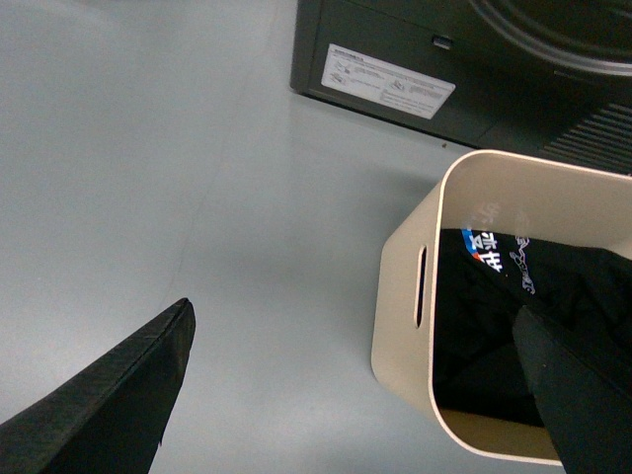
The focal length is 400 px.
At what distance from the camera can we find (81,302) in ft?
1.633

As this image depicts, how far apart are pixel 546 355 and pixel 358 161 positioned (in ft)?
1.709

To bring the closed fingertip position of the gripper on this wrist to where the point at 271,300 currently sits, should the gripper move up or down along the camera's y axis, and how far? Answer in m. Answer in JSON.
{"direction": "down", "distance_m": 0.056}

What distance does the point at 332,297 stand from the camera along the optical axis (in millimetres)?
532

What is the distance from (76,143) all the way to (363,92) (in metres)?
0.412

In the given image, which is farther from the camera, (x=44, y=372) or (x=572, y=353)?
(x=44, y=372)

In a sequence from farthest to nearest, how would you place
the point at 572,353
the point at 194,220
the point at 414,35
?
the point at 194,220, the point at 414,35, the point at 572,353

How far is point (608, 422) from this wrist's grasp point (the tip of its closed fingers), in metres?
0.056

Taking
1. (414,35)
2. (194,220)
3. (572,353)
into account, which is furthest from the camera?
(194,220)

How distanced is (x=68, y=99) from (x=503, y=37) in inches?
22.77

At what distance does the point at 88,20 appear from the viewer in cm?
60.5

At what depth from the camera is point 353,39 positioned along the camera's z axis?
46.2 centimetres

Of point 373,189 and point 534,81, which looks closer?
point 534,81

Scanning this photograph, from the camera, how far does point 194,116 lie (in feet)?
1.908

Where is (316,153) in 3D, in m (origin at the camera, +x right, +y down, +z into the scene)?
(0.001, -0.132, 0.585)

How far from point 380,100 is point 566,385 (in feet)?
1.719

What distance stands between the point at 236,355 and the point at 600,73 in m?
0.523

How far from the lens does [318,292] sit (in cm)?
53.2

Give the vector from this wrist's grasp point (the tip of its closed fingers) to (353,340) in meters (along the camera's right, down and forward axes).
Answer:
(0.041, 0.108, 0.419)

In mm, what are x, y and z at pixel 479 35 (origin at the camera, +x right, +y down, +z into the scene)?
(172, -218, 410)

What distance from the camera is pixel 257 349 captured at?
50.5 cm

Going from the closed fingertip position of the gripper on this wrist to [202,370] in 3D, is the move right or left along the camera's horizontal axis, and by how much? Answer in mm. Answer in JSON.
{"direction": "left", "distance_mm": 150}

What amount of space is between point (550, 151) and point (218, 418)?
1.891 ft

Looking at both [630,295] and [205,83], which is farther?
[205,83]

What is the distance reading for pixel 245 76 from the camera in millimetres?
607

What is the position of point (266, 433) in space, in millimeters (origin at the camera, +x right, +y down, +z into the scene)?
(-61, 234, 482)

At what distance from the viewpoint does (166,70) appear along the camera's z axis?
597 mm
